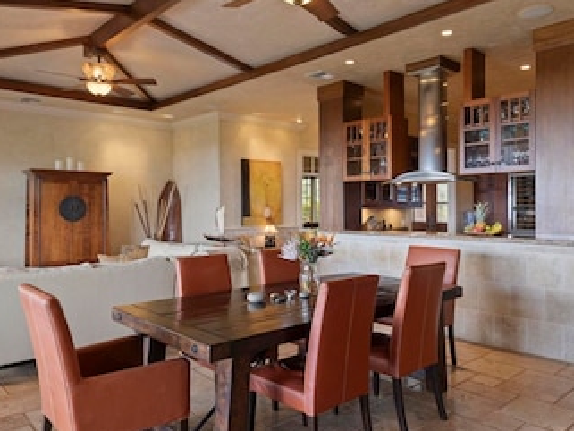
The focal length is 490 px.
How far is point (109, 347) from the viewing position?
257 centimetres

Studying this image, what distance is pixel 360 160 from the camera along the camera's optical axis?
5.97m

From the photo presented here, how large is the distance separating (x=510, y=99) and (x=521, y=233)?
10.2 ft

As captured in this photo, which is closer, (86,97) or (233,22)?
(233,22)

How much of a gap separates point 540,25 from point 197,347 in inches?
156

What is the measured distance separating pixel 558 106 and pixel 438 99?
1330 millimetres

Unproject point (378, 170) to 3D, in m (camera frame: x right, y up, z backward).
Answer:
(1.08, 0.53, -5.76)

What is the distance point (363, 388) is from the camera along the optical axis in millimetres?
2537

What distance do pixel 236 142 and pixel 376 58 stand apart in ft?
12.0

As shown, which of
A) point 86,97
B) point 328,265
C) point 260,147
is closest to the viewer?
point 328,265

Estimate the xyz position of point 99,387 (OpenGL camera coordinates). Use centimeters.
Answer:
(-77, -71, -206)

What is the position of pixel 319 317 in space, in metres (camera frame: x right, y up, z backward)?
(0.15, -0.47, -2.27)

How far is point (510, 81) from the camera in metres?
6.30

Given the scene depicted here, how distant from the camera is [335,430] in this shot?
290 centimetres

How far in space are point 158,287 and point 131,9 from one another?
256cm

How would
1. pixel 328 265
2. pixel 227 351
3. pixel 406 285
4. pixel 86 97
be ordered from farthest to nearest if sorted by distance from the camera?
1. pixel 86 97
2. pixel 328 265
3. pixel 406 285
4. pixel 227 351

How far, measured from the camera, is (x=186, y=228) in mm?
8786

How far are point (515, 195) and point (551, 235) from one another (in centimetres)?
336

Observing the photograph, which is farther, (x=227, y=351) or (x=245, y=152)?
(x=245, y=152)

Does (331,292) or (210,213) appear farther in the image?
(210,213)

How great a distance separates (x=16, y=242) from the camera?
24.3 feet

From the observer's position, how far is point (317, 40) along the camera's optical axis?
5.01 m

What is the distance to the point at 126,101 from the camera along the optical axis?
25.4 ft
